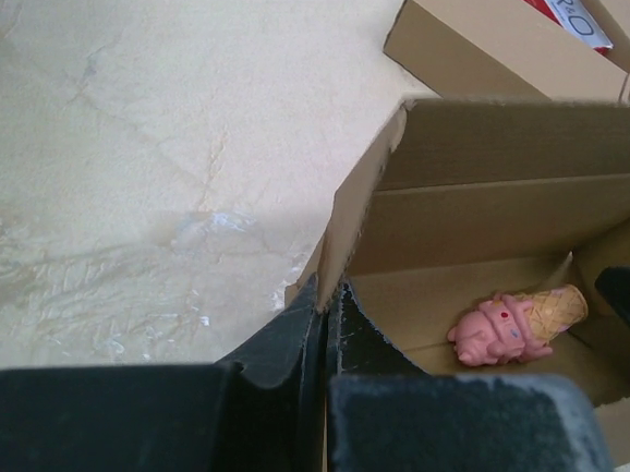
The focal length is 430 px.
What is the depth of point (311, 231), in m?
0.255
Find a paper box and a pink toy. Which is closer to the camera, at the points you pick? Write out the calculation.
Paper box: pixel (471, 201), depth ≈ 15.4 cm
Pink toy: pixel (509, 327), depth ≈ 21.7 cm
Compare the depths: 15.4 < 21.7
Closer to the camera: paper box
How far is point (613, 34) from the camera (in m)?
0.386
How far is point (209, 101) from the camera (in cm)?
27.7
